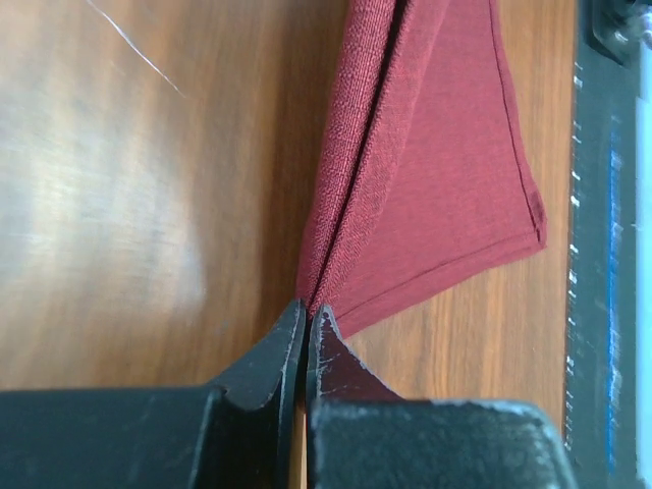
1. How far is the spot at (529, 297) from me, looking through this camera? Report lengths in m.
0.296
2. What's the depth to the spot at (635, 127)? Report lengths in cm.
40.9
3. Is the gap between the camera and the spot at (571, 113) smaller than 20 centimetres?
no
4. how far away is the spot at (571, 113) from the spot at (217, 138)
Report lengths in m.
0.325
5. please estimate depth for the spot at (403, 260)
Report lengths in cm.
22.5
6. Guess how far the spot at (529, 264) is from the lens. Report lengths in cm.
29.9
